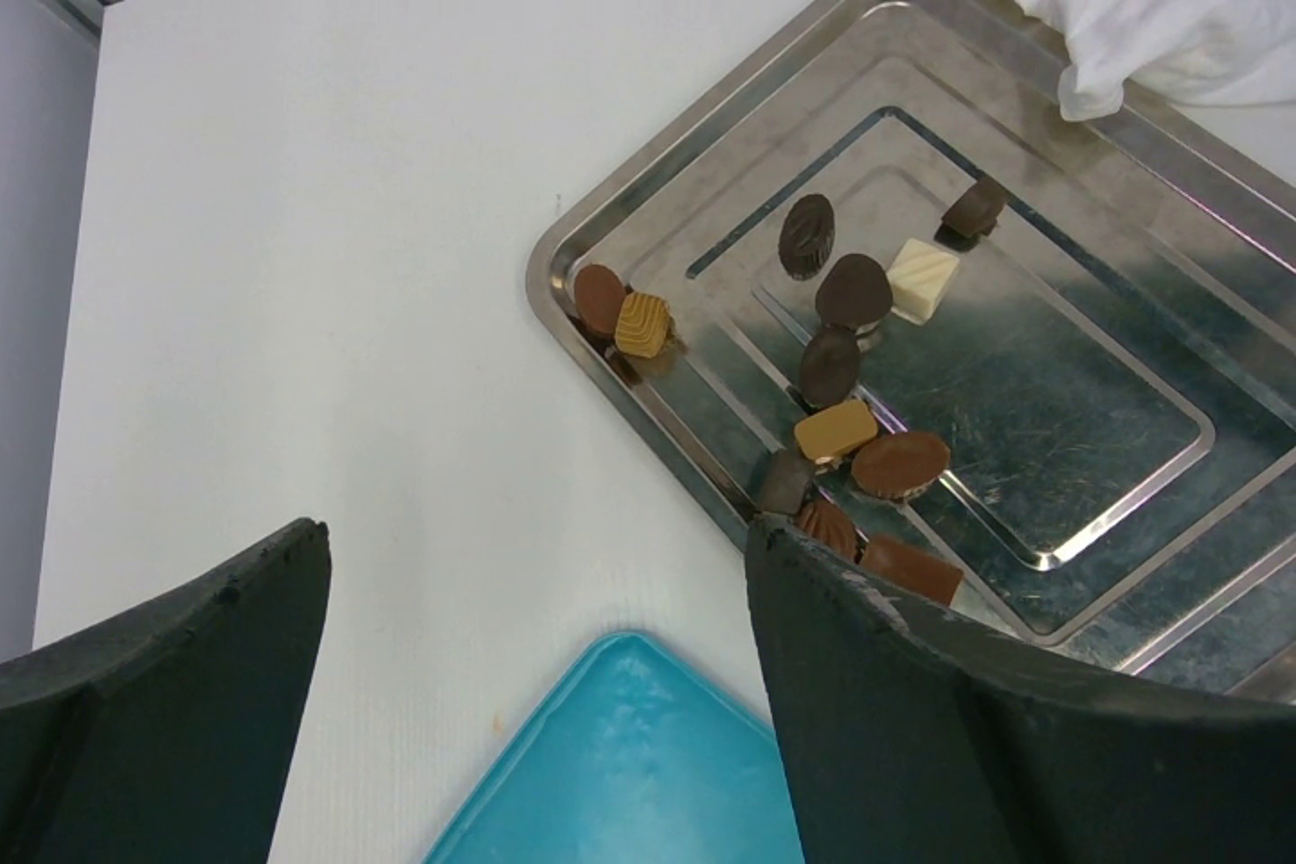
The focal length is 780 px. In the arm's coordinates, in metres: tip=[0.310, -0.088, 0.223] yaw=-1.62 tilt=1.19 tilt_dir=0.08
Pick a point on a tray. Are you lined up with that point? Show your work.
Tray: pixel (1097, 369)
Spot straight below the gripper: (680, 605)
Offset right in the picture ~ 0.176 m
Offset up in the picture ~ 0.089 m
Picture right, in the arm's axes = (cos(yaw), sin(yaw)) = (cos(-1.62), sin(-1.62)) = (-0.049, -0.999)
Picture up, in the arm's axes = (-sin(yaw), cos(yaw)) = (0.999, -0.049)
Move = offset right * picture right + offset up * picture up = 0.176 * (-0.049, -0.999) + 0.089 * (0.999, -0.049) = (0.080, -0.180) m
New position = tip + move = (0.310, -0.088) + (0.080, -0.180) = (0.390, -0.268) m
Distance to move = sqrt(0.080**2 + (-0.180)**2) = 0.197 m
Lined up (within 0.02 m)? 0.197 >= 0.02, so no
